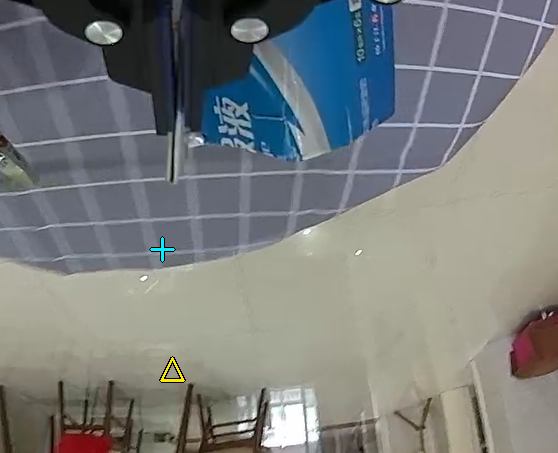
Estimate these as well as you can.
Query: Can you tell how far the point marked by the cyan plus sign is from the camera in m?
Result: About 0.33 meters.
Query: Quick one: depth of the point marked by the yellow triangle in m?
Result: About 2.39 meters.
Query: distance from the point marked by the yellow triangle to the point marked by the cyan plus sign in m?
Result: About 2.26 meters.
